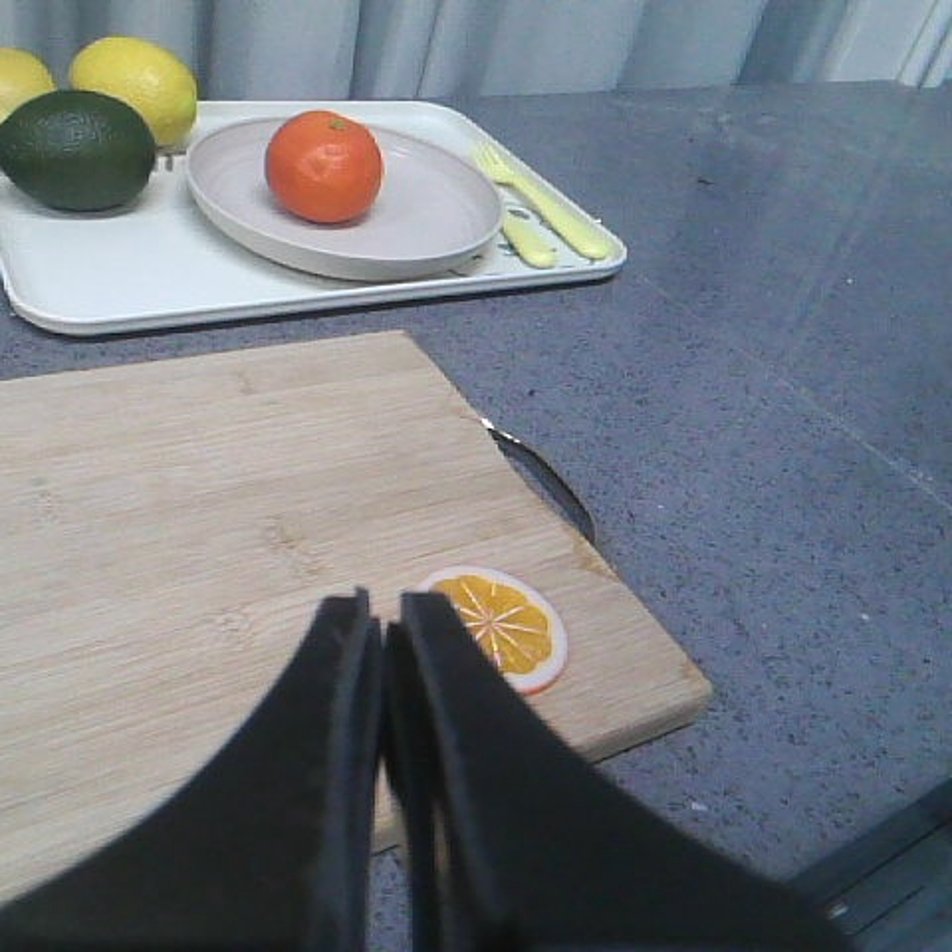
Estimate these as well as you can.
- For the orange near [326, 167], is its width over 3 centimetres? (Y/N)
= Y.
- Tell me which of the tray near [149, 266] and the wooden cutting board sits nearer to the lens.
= wooden cutting board
